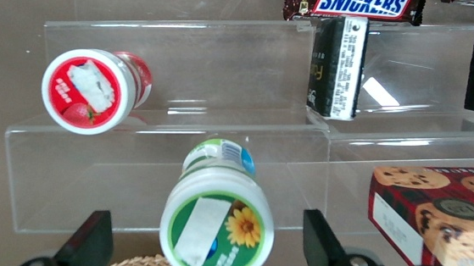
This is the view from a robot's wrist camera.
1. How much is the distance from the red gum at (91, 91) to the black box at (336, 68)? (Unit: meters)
roughly 0.167 m
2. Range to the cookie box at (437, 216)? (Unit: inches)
About 6.7 in from the camera.
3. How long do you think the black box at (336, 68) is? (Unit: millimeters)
74 mm or so.
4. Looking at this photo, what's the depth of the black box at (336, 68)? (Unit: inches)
It's roughly 9.3 in from the lens.
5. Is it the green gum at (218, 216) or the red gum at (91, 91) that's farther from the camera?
The red gum lies farther out.
